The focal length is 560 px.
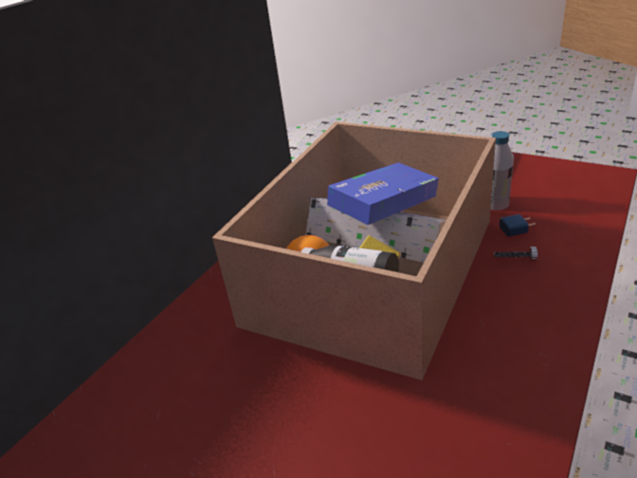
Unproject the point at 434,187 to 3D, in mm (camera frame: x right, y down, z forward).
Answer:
(187, -83, 887)

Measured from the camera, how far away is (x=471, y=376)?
0.735 m

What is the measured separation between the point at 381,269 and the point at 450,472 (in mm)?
244

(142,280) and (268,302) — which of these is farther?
(142,280)

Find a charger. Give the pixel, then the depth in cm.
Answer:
[515, 225], 96.6 cm

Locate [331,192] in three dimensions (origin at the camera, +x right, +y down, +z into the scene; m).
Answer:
(0.019, -0.070, 0.831)

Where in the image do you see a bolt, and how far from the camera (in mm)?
(530,254), 908 mm

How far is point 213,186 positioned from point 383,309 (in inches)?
29.52

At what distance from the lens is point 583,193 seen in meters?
1.066

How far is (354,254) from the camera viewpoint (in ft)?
2.378

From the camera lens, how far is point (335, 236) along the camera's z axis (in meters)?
0.896

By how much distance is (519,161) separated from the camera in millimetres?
1194

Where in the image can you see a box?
[388,230]

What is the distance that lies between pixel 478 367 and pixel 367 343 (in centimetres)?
15.4

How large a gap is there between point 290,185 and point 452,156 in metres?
0.292

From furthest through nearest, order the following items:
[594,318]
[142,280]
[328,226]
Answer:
1. [142,280]
2. [328,226]
3. [594,318]

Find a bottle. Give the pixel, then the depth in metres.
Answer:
(501, 172), 1.004 metres

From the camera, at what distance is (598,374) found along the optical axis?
1850mm

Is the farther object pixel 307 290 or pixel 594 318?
pixel 594 318

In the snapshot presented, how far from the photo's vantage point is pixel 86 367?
112.0 centimetres

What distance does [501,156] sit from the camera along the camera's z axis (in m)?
0.991
